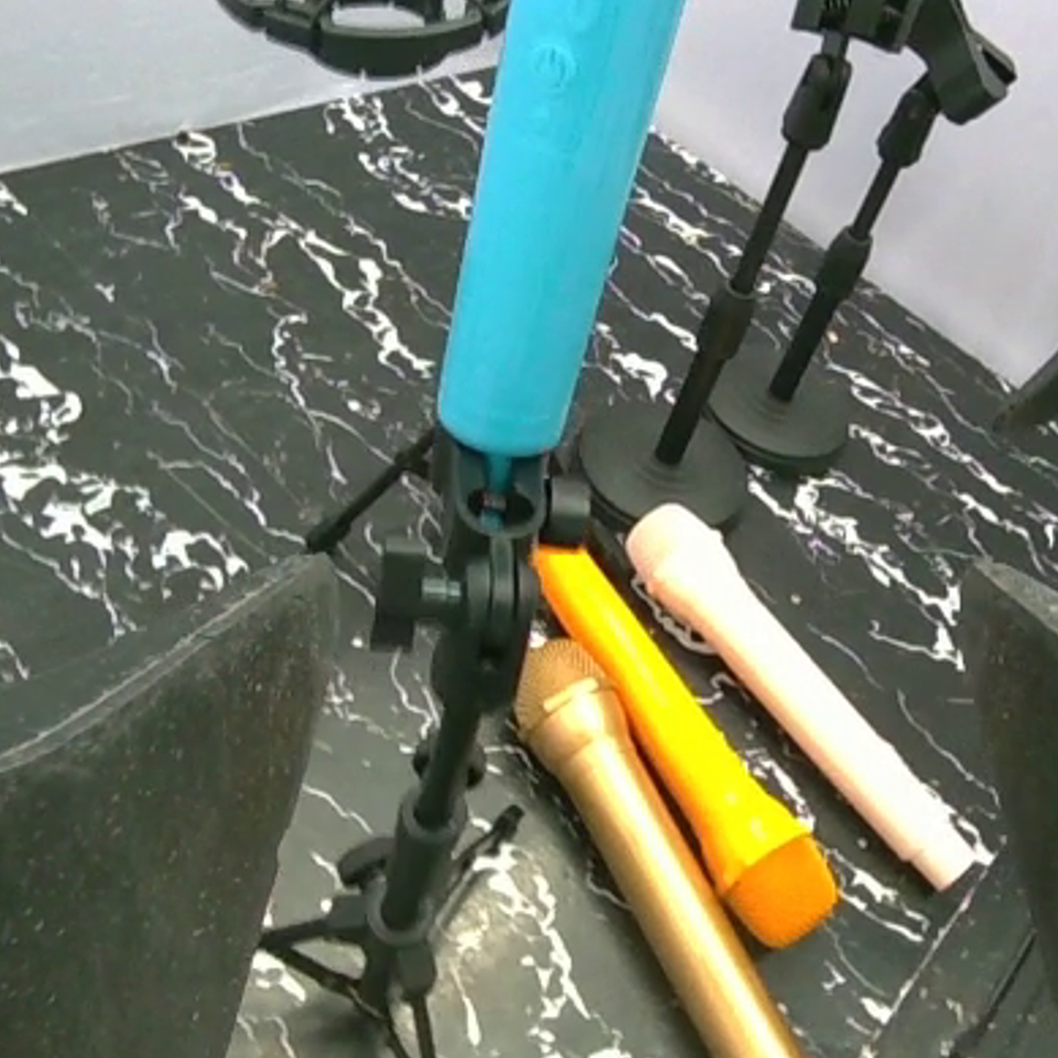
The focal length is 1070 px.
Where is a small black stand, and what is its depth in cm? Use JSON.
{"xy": [784, 417], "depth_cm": 70.0}
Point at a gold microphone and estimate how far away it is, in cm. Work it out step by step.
Pixel: (575, 730)
Endpoints: (627, 902), (695, 862)
Apparent size = √((695 − 627)² + (902 − 862)²) = 79 px
Actual size ≈ 3.3 cm
Depth = focal length × actual size ÷ apparent size = 1070 × 3.3 ÷ 79 = 44.7 cm
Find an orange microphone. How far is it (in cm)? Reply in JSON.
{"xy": [768, 866], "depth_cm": 44.5}
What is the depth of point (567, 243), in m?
0.23
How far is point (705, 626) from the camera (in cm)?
55.0
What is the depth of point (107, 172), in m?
0.70
